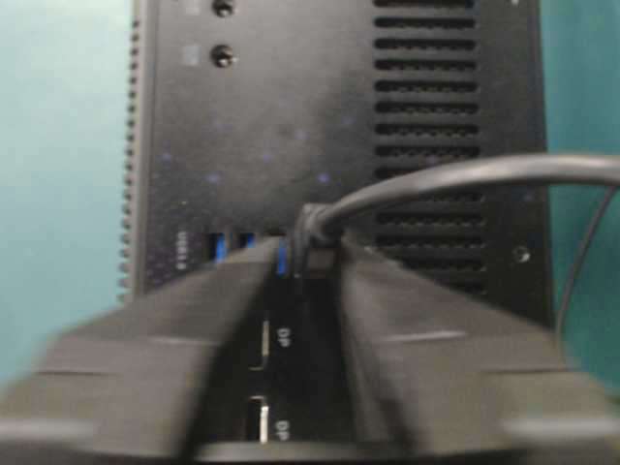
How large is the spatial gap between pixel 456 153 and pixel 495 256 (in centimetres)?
3.0

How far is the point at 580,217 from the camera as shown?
0.358m

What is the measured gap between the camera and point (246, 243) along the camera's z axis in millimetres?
168

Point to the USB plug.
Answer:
(312, 255)

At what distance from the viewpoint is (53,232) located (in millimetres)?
345

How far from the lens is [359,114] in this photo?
171mm

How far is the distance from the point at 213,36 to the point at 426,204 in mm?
74

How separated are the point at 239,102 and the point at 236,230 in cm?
3.5

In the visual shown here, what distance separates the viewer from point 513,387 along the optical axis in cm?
7.8

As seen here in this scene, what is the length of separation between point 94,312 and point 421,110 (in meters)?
0.234

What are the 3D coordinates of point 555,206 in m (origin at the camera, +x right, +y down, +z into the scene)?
(0.141, -0.020, 0.358)

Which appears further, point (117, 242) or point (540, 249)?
point (117, 242)

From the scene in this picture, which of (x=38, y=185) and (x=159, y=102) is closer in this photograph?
(x=159, y=102)

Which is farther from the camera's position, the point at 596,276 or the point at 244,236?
the point at 596,276

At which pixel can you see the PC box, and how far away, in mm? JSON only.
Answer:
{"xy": [291, 126], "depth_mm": 170}

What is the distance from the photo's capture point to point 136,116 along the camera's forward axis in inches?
6.68

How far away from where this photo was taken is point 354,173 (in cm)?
16.9

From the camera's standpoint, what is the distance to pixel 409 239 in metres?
0.169

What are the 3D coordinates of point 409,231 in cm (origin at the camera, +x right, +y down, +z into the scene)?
(2.7, -0.3, 16.8)
